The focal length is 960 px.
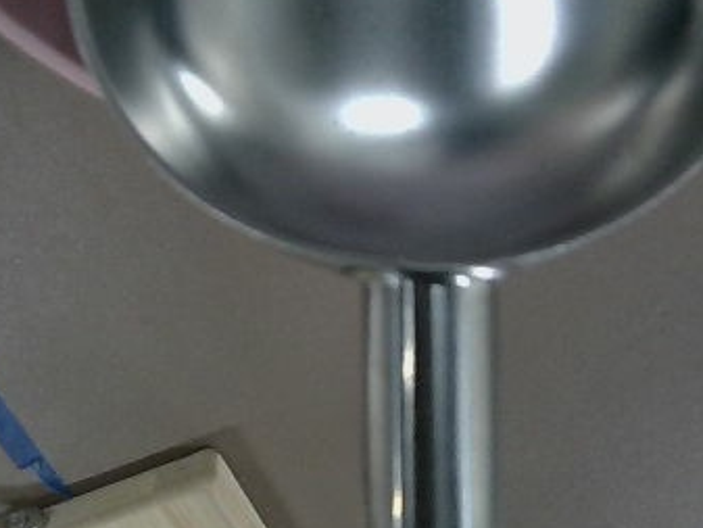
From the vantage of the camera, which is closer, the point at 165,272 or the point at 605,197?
the point at 605,197

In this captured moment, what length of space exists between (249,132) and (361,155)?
1.5 cm

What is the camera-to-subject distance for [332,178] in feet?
0.40

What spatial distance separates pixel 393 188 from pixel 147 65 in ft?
0.12

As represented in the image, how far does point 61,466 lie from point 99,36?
0.21 metres

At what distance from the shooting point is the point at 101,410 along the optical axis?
0.30m

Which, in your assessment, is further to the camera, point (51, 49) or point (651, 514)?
point (651, 514)

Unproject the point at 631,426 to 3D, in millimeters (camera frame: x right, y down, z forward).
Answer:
(93, 54, 319)

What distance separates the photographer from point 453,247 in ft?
0.39

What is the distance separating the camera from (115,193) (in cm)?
26.7

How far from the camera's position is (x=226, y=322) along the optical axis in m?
0.29

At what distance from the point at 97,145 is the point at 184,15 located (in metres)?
0.14

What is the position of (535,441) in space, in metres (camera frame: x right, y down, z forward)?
(0.061, 0.059, 0.319)

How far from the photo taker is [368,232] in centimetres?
12.1

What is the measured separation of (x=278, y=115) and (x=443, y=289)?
3.2 cm

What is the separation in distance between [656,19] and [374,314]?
5.3 centimetres

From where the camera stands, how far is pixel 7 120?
0.26 m

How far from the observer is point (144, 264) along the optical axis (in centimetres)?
27.8

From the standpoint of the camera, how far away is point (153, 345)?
29.2 cm

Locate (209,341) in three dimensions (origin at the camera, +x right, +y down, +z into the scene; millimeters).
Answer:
(-43, 24, 292)

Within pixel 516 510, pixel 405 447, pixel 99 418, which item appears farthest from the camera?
pixel 516 510

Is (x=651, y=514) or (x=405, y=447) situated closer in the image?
(x=405, y=447)

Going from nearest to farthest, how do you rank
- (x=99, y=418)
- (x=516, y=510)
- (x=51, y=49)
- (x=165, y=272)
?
(x=51, y=49) → (x=165, y=272) → (x=99, y=418) → (x=516, y=510)
